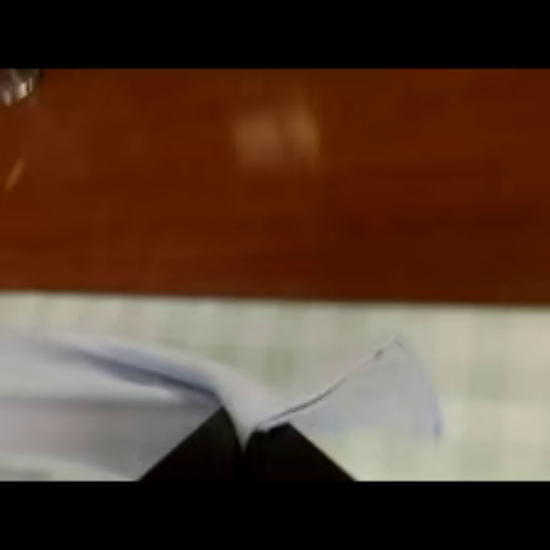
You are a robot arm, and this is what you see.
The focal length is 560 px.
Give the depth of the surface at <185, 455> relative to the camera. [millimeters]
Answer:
144mm
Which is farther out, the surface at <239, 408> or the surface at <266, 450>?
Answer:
The surface at <239, 408>
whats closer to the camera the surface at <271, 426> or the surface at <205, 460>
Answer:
The surface at <205, 460>
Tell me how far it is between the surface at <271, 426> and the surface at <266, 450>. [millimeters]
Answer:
15mm
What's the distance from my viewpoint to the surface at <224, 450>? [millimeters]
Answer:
151mm
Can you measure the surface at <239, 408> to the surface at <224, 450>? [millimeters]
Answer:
41mm
